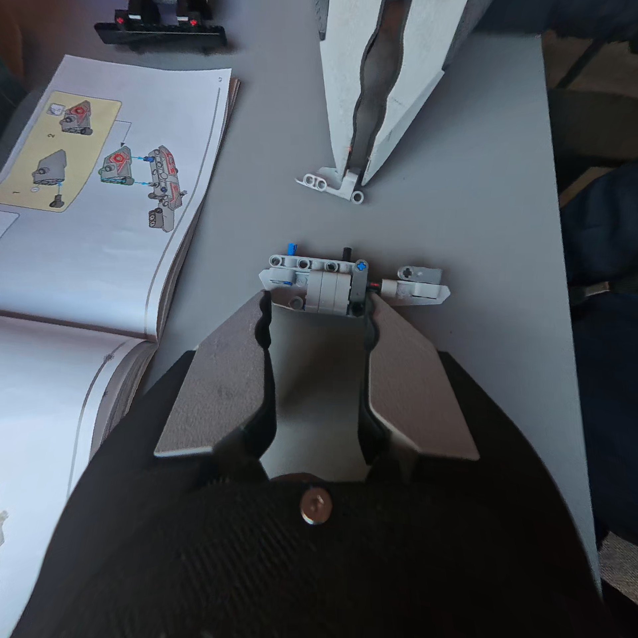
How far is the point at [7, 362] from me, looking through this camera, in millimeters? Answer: 116 mm.
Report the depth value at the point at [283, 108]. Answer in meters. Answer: The point at [283, 108] sits about 0.194 m away.
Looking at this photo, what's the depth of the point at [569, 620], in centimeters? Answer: Roughly 3.9 cm.
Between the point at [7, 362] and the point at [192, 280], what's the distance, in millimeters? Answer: Estimated: 84 mm.
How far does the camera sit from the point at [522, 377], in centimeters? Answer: 15.3 cm or so.
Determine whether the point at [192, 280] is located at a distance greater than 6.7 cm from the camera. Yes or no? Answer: yes
